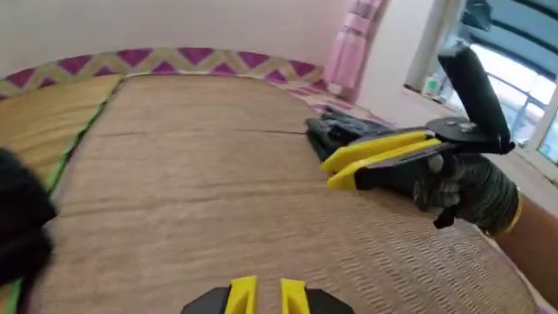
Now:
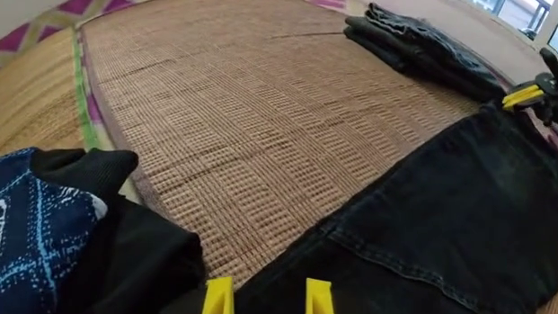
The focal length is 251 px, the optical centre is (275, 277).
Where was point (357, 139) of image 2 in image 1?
[220, 216]
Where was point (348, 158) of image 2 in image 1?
[198, 228]
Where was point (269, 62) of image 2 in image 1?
[209, 150]
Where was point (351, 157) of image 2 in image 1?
[202, 227]
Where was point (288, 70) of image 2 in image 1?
[217, 158]
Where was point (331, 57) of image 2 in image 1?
[268, 152]
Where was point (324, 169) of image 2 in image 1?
[172, 232]
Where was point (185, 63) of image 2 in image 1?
[152, 139]
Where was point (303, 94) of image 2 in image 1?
[209, 177]
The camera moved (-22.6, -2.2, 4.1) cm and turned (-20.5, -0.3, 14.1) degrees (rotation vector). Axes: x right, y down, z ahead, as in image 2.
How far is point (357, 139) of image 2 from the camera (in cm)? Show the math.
Same point in image 1: (220, 216)
Lens distortion: too large to triangulate
Depth by eye ~ 28.7 cm
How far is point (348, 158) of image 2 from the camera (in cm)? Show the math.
Same point in image 1: (198, 228)
Lens distortion: too large to triangulate
Depth by eye ~ 27.1 cm
